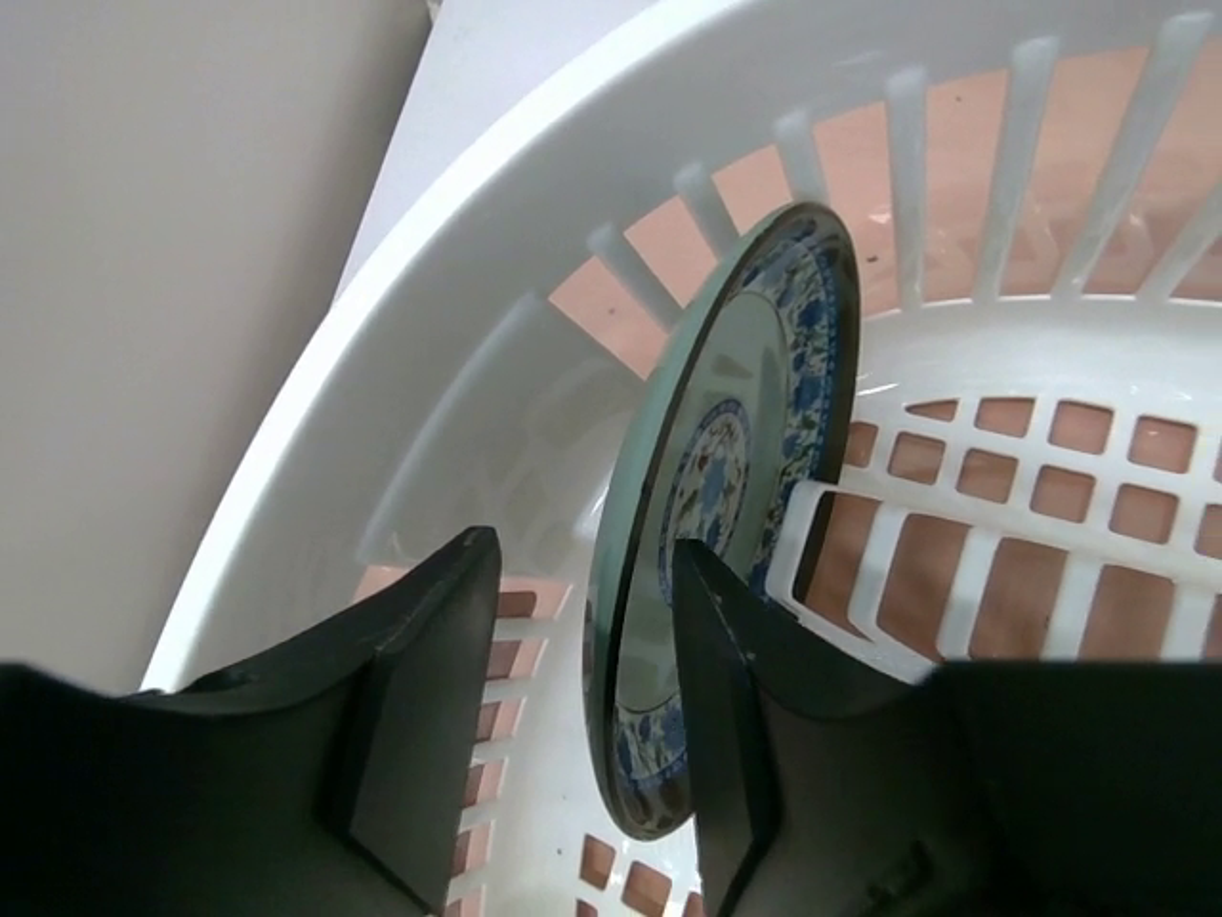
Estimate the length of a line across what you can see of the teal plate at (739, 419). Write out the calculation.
Real span ≈ 12.7 cm
Edge pixels: (594, 767), (836, 218)
Span in the image = √((836 − 594)² + (767 − 218)²) = 600 px
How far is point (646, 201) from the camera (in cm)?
15.4
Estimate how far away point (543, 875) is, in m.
0.262
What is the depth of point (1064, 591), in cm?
18.7
